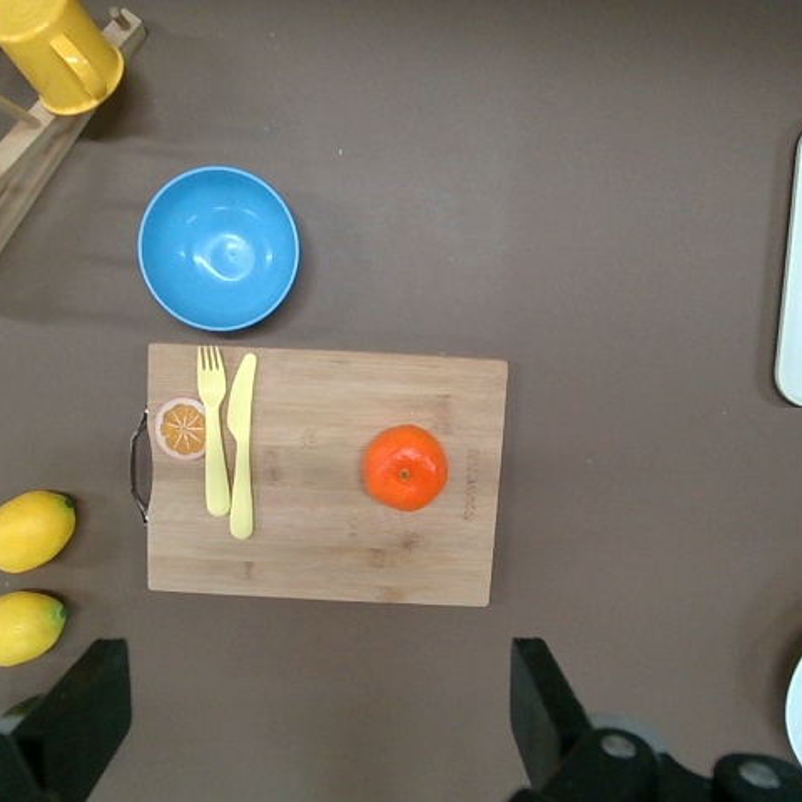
<question>I need to line up with the yellow knife @ (x=241, y=401). How far sideways? Report lengths in millimetres. Answer in JSON. Positive means right.</question>
<answer>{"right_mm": -102}</answer>
<question>Measure the sideways offset of the orange @ (x=403, y=455) from the jaws. Report lengths in millimetres. Answer in JSON. Positive means right.</question>
<answer>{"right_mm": 44}</answer>
<question>How far to go forward till I'm level with the orange @ (x=403, y=455)? Report lengths in millimetres. Answer in JSON.</question>
<answer>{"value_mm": 385}</answer>
